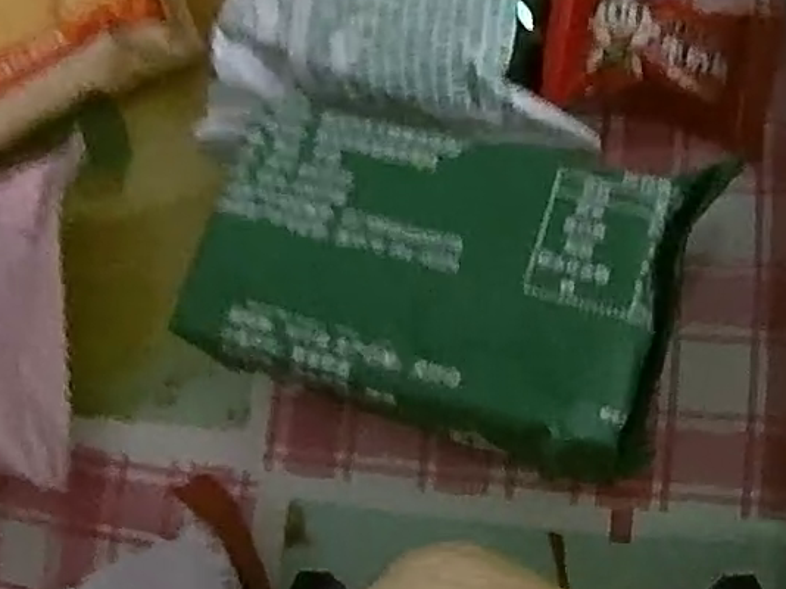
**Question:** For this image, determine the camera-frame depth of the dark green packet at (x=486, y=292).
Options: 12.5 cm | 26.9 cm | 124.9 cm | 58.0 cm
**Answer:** 12.5 cm

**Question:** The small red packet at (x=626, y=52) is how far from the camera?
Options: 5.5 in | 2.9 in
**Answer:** 5.5 in

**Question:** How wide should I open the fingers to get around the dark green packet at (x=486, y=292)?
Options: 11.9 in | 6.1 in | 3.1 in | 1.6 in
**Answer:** 1.6 in

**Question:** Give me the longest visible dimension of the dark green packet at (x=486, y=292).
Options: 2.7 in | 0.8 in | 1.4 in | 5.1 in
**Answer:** 2.7 in

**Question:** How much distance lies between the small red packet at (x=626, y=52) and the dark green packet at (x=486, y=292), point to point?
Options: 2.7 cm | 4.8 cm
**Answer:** 4.8 cm

